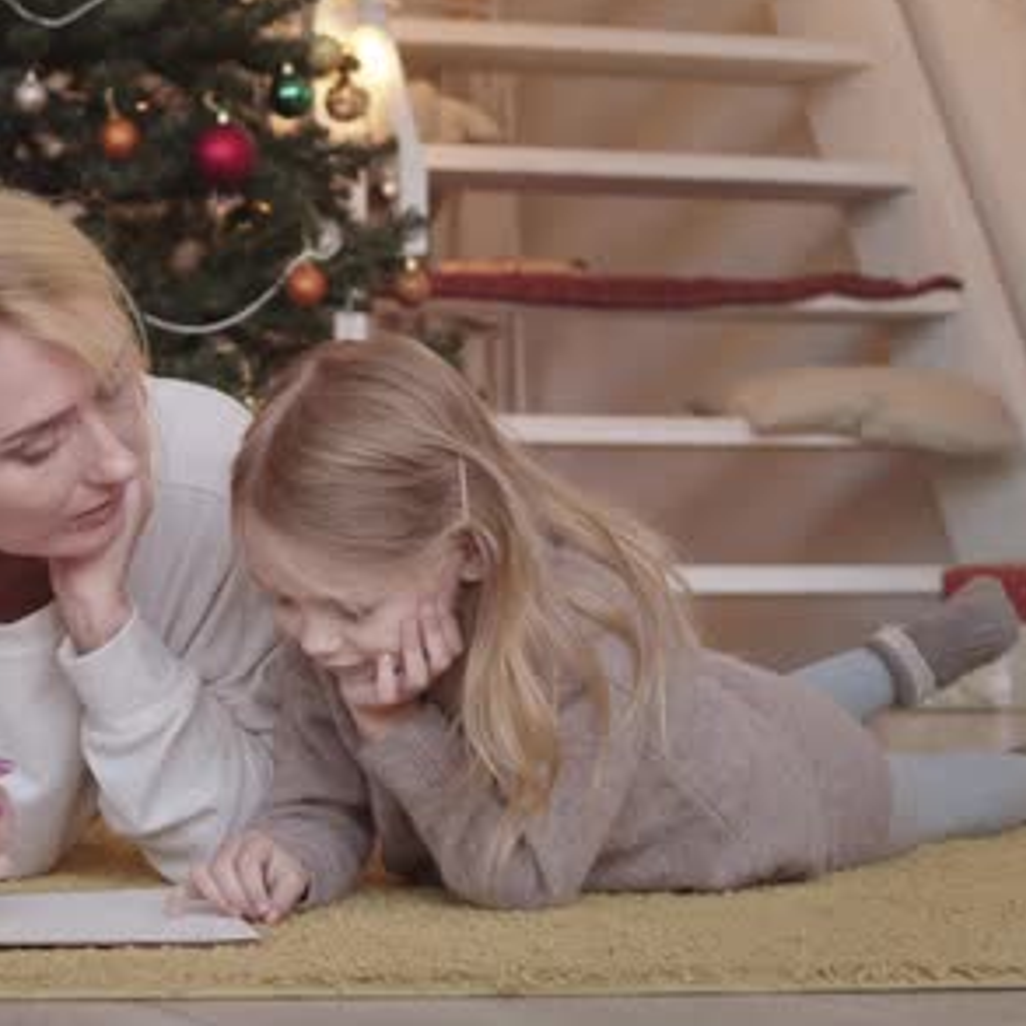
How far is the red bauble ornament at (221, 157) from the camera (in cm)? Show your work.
Opposite edges: (227, 121), (227, 185)
True span ~ 8.3 cm
Span in the image = 185 - 121 = 64 px
Focal length ~ 2500 px
Distance from the camera = focal length * true span / span in the image = 2500 * 8.3 / 64 = 324.2 cm
